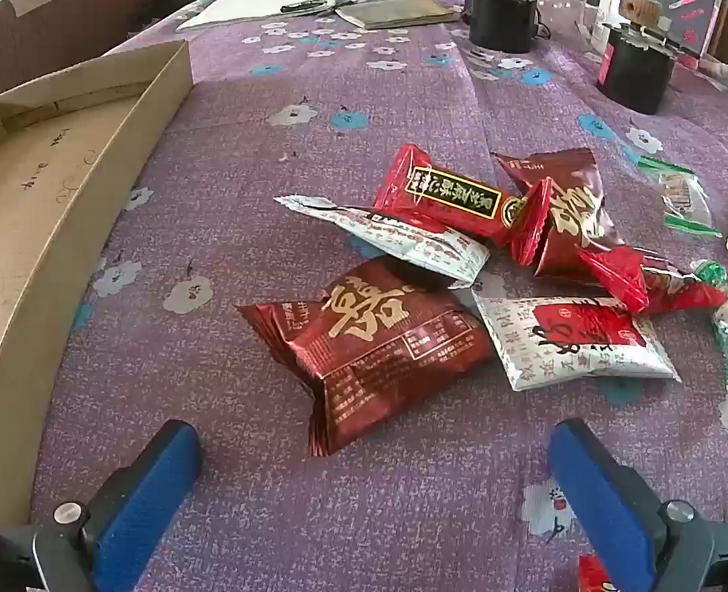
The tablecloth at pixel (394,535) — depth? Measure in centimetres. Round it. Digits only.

9

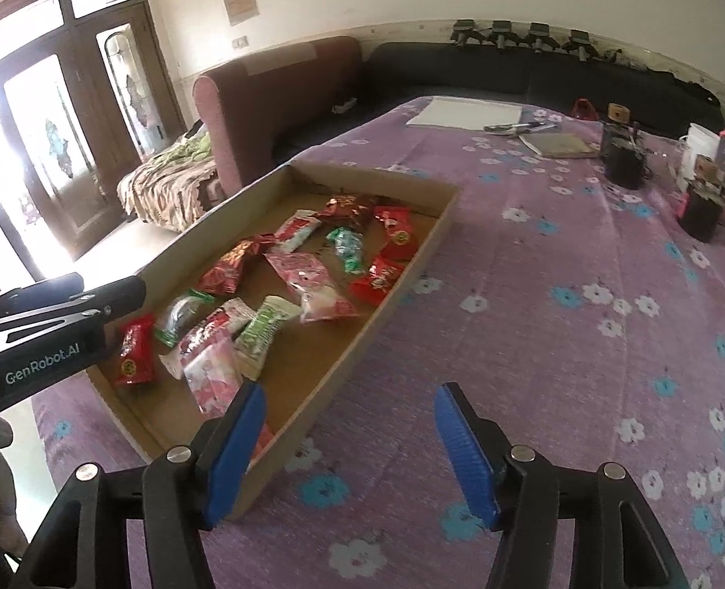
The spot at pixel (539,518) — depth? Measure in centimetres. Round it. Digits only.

5

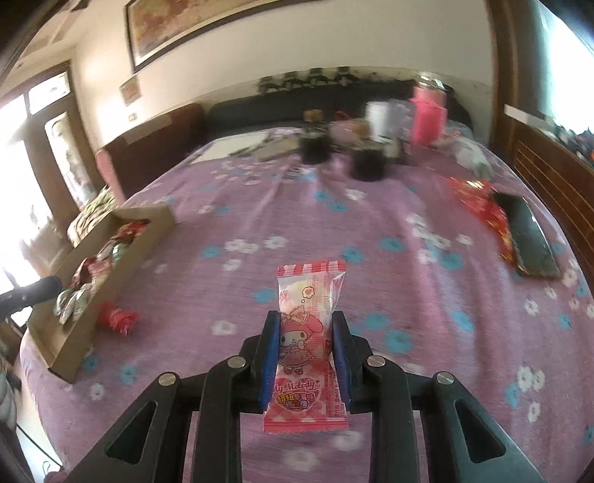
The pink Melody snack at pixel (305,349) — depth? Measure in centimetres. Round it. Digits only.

10

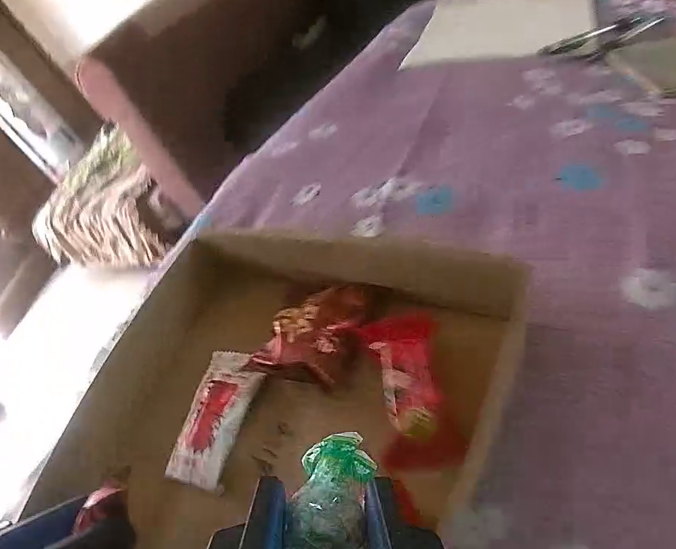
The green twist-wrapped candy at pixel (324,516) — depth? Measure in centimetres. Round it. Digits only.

10

